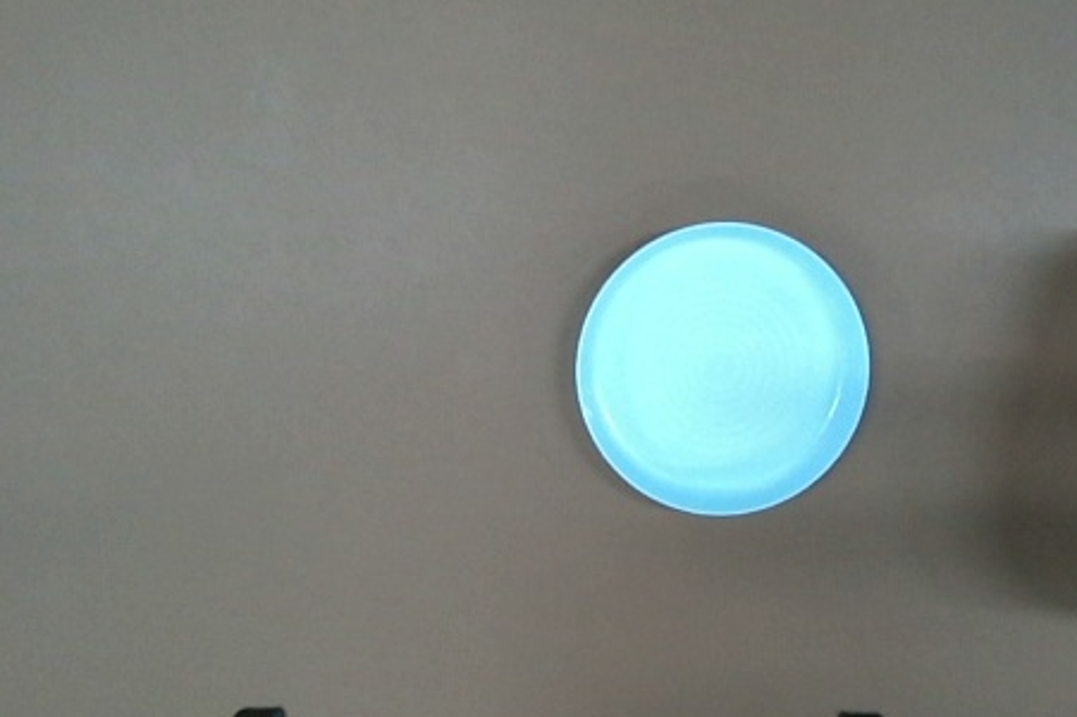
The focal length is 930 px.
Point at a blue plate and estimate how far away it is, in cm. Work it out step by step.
Pixel: (724, 350)
Endpoints: (619, 473), (826, 265)
Size in pixels = √((826 - 619)² + (473 - 265)²) = 293 px
Actual size ≈ 18.7 cm
Depth = focal length · actual size / size in pixels = 930 · 18.7 / 293 = 59.4 cm
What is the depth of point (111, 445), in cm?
60.5
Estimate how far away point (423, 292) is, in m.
0.596
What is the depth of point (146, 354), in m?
0.597
